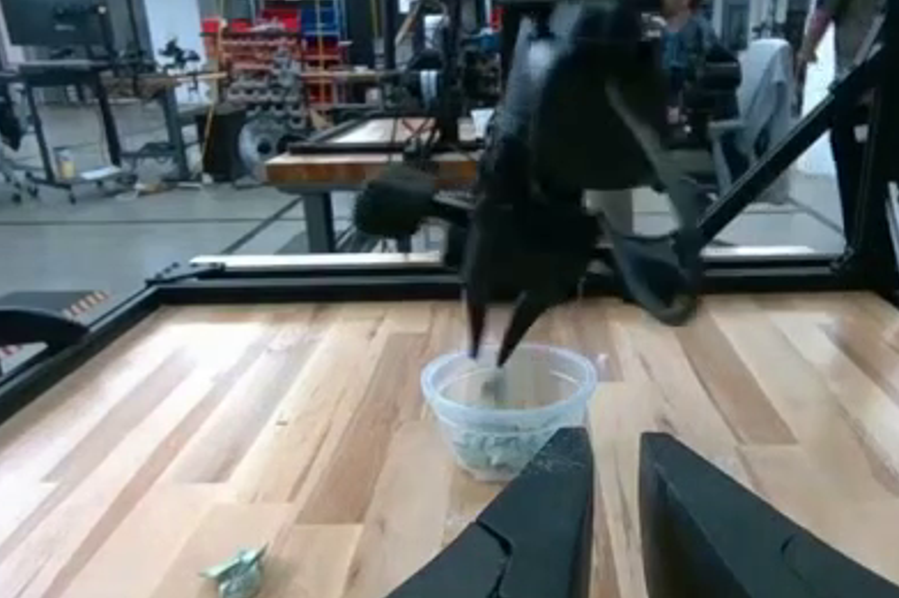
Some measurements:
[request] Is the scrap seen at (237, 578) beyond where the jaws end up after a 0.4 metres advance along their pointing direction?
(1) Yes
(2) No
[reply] 2
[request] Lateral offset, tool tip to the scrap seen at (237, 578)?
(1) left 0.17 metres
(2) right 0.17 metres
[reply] 1
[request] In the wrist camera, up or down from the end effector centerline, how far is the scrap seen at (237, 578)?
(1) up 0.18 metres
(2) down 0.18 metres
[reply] 2
